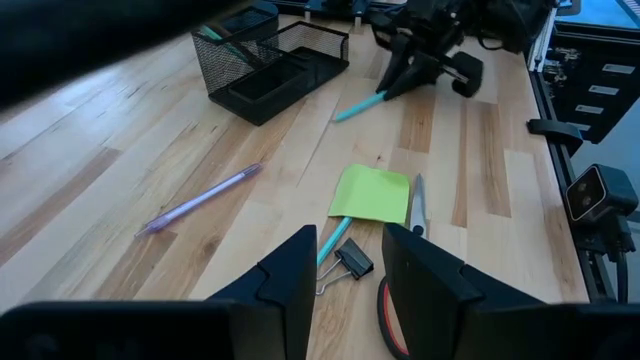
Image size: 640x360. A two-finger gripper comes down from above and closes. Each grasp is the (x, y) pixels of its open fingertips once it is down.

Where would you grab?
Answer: [[333, 238], [376, 285]]

